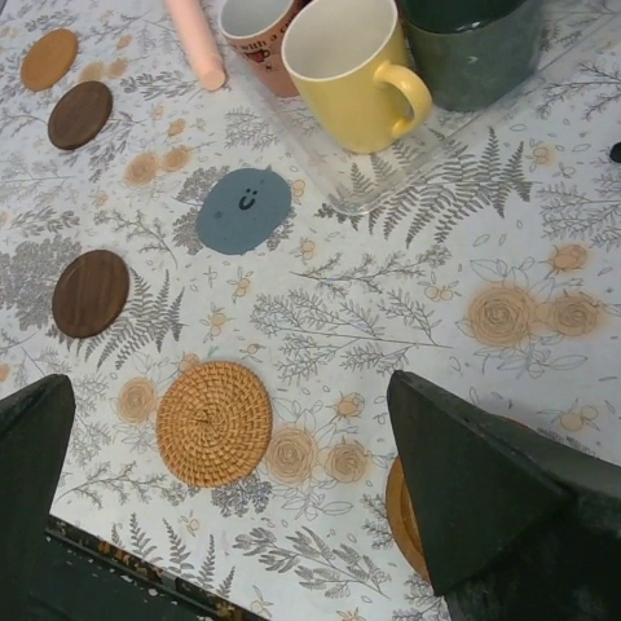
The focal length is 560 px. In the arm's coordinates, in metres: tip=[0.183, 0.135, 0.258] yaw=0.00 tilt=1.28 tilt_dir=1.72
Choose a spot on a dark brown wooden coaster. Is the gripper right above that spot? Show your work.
Dark brown wooden coaster: at (92, 285)
Spot straight below the gripper: (411, 472)
Offset right in the picture ≈ -0.276 m
Offset up in the picture ≈ 0.186 m
Picture right, in the arm's axes = (cos(yaw), sin(yaw)) = (cos(0.00), sin(0.00)) = (1.000, 0.000)
Picture up, in the arm's axes = (-sin(yaw), cos(yaw)) = (0.000, 1.000)
Move = offset right × picture right + offset up × picture up = -0.276 × (1.000, 0.000) + 0.186 × (0.000, 1.000) = (-0.276, 0.186) m
Target = tip + move = (0.183, 0.135) + (-0.276, 0.186) = (-0.093, 0.321) m
Distance to move = √((-0.276)² + 0.186²) = 0.333 m
Lined up (within 0.02 m)? 0.333 ≥ 0.02, so no
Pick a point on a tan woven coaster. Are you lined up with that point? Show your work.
Tan woven coaster: at (214, 419)
Spot straight below the gripper: (411, 472)
Offset right in the picture ≈ -0.142 m
Offset up in the picture ≈ 0.046 m
Picture right, in the arm's axes = (cos(yaw), sin(yaw)) = (cos(0.00), sin(0.00)) = (1.000, 0.000)
Picture up, in the arm's axes = (-sin(yaw), cos(yaw)) = (0.000, 1.000)
Move = offset right × picture right + offset up × picture up = -0.142 × (1.000, 0.000) + 0.046 × (0.000, 1.000) = (-0.142, 0.046) m
Target = tip + move = (0.183, 0.135) + (-0.142, 0.046) = (0.041, 0.181) m
Distance to move = √((-0.142)² + 0.046²) = 0.149 m
Lined up (within 0.02 m)? 0.149 ≥ 0.02, so no
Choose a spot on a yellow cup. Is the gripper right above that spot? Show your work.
Yellow cup: at (343, 48)
Spot straight below the gripper: (411, 472)
Offset right in the picture ≈ 0.000 m
Offset up in the picture ≈ 0.287 m
Picture right, in the arm's axes = (cos(yaw), sin(yaw)) = (cos(0.00), sin(0.00)) = (1.000, 0.000)
Picture up, in the arm's axes = (-sin(yaw), cos(yaw)) = (0.000, 1.000)
Move = offset right × picture right + offset up × picture up = 0.000 × (1.000, 0.000) + 0.287 × (0.000, 1.000) = (0.000, 0.287) m
Target = tip + move = (0.183, 0.135) + (0.000, 0.287) = (0.183, 0.422) m
Distance to move = √(0.000² + 0.287²) = 0.287 m
Lined up (within 0.02 m)? 0.287 ≥ 0.02, so no
